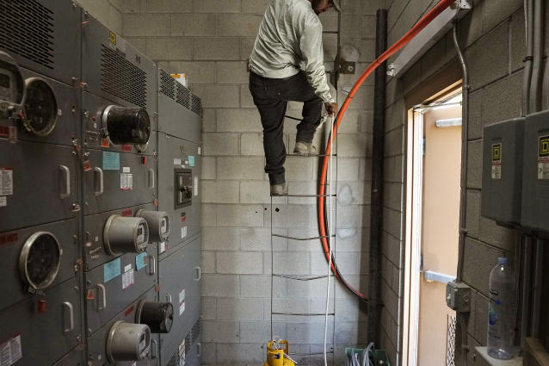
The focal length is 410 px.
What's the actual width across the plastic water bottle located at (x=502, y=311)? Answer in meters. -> 0.073
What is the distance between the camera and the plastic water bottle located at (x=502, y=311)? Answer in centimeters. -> 107.4
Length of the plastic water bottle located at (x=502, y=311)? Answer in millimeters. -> 267
